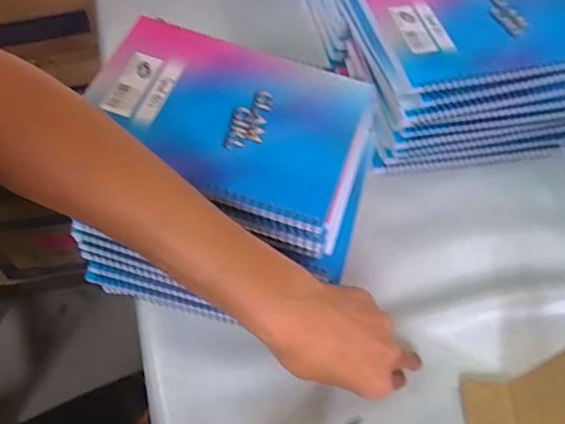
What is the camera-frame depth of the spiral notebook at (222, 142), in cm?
37.2
